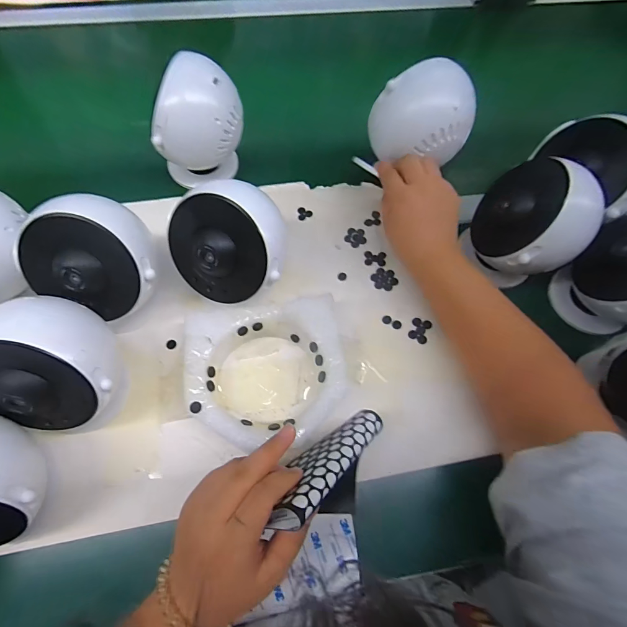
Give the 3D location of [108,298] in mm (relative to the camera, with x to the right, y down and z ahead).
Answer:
(-180, -11, 307)

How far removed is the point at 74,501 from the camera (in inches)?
11.15

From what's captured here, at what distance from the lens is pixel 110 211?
0.31 m

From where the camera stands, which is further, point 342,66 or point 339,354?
point 342,66

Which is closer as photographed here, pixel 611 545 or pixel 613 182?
pixel 611 545

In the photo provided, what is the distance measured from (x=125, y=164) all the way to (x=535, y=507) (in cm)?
136.4

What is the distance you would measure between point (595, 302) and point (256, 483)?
0.36m

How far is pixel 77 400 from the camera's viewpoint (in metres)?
0.28

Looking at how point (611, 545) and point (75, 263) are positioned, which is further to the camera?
point (75, 263)

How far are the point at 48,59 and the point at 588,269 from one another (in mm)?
1297

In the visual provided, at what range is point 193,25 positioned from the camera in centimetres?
80.0

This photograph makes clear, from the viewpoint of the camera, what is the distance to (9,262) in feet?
0.99

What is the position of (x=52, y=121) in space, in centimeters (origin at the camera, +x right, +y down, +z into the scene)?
(-76.3, -54.9, 104.6)

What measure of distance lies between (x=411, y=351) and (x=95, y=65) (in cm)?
118.7

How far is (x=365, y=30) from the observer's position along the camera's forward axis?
2.950 feet

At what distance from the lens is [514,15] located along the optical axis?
2.412 ft

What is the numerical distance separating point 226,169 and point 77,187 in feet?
3.22

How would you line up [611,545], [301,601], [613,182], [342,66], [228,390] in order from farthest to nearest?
[342,66] → [613,182] → [228,390] → [301,601] → [611,545]

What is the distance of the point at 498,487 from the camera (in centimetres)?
28.4

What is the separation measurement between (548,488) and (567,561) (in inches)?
1.86

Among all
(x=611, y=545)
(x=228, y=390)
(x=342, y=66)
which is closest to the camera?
(x=611, y=545)

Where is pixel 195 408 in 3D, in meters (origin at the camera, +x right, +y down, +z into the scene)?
(-0.103, 0.084, 0.302)

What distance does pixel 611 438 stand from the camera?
250mm
